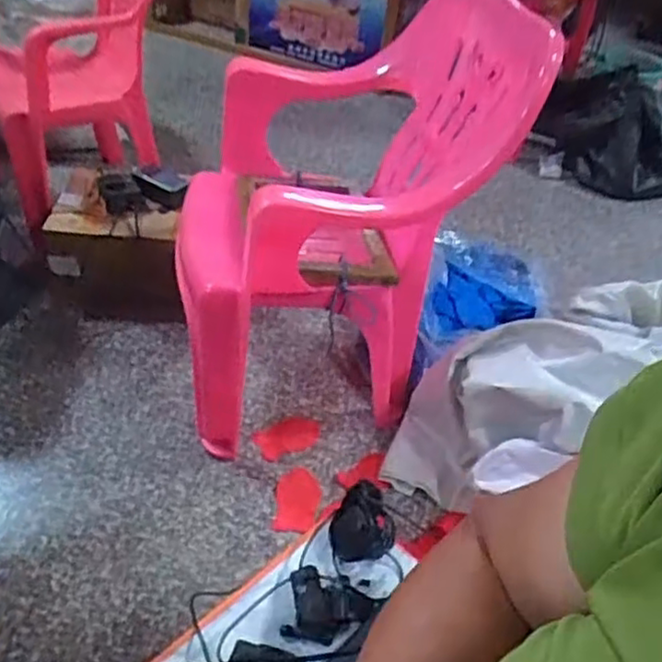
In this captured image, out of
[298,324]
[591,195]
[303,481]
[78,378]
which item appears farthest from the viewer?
[591,195]

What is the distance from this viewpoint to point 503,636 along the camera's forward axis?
344mm

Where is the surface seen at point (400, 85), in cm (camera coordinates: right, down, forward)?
(12.7, -44.7, 126.1)

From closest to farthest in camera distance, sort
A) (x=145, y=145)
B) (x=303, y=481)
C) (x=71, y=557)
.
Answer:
1. (x=71, y=557)
2. (x=303, y=481)
3. (x=145, y=145)

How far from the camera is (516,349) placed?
1115 mm

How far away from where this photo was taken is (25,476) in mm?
1118

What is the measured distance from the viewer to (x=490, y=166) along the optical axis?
90.9 centimetres

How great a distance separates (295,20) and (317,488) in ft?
6.494

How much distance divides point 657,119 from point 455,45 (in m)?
1.257

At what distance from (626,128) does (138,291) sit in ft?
4.939

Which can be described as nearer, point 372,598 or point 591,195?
point 372,598

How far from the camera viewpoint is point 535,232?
1849mm

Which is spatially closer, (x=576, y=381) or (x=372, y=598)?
(x=372, y=598)

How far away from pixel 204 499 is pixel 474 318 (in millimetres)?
641

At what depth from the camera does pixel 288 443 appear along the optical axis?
3.957 feet

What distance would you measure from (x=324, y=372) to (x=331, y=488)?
26.6 cm

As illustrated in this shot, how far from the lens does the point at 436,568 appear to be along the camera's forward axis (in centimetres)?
38.9

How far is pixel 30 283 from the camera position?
4.635ft

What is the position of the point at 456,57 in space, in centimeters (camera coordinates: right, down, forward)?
(20.8, -45.5, 115.6)

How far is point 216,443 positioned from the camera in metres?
1.176

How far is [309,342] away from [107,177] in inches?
21.69

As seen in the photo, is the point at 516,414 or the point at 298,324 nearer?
the point at 516,414

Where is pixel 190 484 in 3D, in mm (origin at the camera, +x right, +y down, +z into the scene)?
(-228, 249, 1127)
